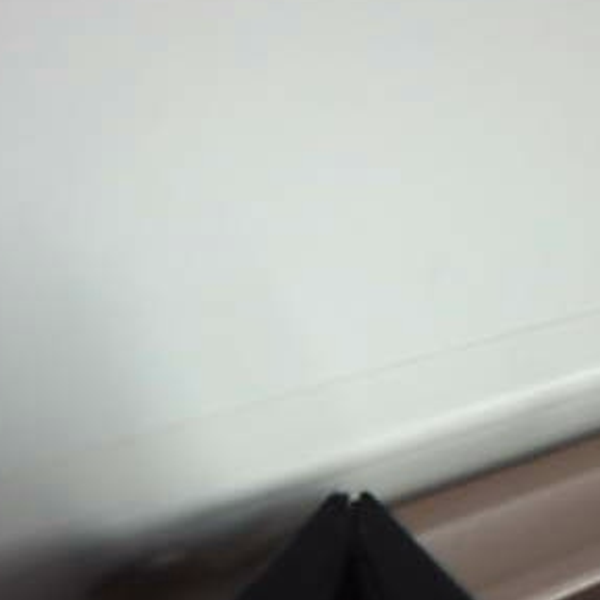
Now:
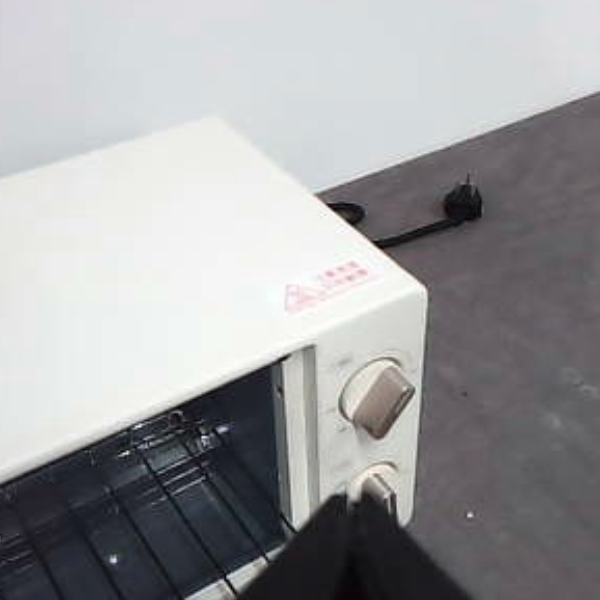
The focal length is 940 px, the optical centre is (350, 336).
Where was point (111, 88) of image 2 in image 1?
out of view
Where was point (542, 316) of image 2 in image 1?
out of view
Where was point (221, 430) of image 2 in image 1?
hidden
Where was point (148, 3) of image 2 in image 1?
out of view
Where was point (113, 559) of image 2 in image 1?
hidden
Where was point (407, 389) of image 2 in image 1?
out of view
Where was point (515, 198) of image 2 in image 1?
out of view
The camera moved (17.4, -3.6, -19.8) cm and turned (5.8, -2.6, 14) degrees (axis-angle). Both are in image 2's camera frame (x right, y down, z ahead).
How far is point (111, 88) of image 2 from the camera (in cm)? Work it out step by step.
Match in image 1: out of view, so can't triangulate
Depth: about 71.2 cm
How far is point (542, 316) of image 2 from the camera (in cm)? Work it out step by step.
Match in image 1: out of view, so can't triangulate
Depth: about 73.9 cm
